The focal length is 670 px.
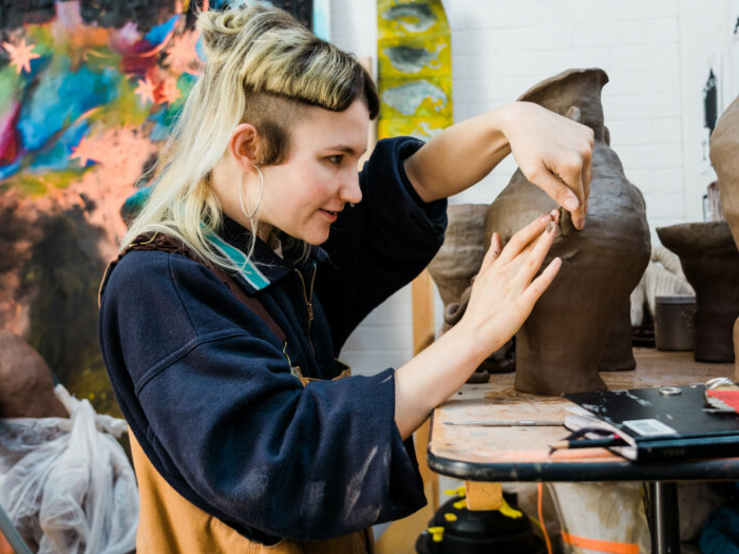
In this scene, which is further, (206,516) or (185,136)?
(185,136)

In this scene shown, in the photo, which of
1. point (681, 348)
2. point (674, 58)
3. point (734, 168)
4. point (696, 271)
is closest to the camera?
point (734, 168)

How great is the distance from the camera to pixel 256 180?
107cm

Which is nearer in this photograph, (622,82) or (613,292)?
(613,292)

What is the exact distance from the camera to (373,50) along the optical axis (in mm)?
2901

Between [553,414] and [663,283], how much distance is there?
155 centimetres

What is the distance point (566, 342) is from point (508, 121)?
1.23 feet

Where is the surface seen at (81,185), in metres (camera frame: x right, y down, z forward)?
(-1.18, -0.38, 2.81)

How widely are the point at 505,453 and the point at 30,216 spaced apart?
8.57ft

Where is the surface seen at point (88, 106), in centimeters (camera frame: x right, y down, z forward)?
(-116, -71, 280)

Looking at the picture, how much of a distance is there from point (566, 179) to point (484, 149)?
25 centimetres

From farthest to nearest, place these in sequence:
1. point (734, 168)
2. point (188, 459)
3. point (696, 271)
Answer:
point (696, 271) > point (734, 168) > point (188, 459)

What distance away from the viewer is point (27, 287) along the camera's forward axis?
110 inches

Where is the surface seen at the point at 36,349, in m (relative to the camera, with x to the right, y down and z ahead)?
(-1.33, 0.29, 2.74)

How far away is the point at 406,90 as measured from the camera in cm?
275

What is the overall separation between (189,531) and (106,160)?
7.19ft

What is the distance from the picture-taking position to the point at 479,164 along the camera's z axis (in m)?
1.23

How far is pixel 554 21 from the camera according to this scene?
2773mm

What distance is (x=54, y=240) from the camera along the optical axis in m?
2.79

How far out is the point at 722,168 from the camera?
1.04 meters

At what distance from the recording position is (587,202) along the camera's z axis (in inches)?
40.9

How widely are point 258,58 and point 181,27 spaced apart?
2.01 meters

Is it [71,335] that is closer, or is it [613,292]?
[613,292]
